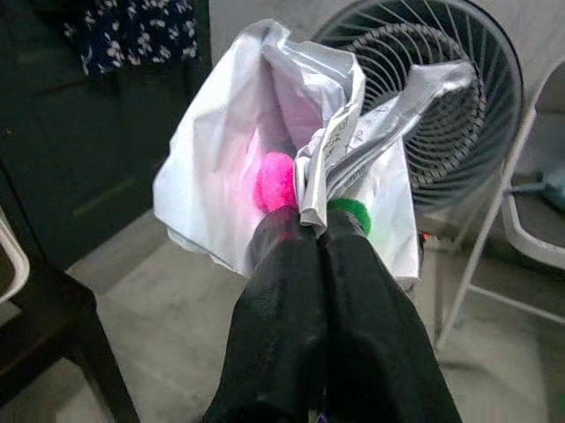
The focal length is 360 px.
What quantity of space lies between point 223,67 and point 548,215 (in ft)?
2.890

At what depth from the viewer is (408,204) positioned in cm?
12.5

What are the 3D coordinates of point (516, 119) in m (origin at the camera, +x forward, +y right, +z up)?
(0.380, 0.251, 0.099)

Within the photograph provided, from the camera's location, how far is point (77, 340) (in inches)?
18.87

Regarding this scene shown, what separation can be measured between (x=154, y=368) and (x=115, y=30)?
32.20 inches

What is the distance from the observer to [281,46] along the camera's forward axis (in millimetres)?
127

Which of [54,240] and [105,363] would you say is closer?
[105,363]

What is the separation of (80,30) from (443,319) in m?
1.159

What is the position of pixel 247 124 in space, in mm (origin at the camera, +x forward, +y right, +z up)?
(131, -13, 32)

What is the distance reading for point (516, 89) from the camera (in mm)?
371

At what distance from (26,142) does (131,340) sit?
0.532 m

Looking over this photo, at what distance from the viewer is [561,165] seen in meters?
0.852

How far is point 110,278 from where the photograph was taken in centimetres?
100.8

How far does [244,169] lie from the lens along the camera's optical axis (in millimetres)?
127

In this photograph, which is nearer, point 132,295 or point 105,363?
point 105,363

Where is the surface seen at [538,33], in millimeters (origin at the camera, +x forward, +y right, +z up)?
(892, 641, 448)

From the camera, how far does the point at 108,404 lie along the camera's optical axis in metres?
0.608

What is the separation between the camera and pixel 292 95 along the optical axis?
0.415ft

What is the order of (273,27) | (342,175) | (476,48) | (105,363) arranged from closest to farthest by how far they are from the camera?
(342,175) < (273,27) < (476,48) < (105,363)

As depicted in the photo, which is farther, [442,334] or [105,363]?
[442,334]

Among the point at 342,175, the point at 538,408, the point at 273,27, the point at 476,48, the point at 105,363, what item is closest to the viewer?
the point at 342,175

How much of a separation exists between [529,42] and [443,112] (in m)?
0.752

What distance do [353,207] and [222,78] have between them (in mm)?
65
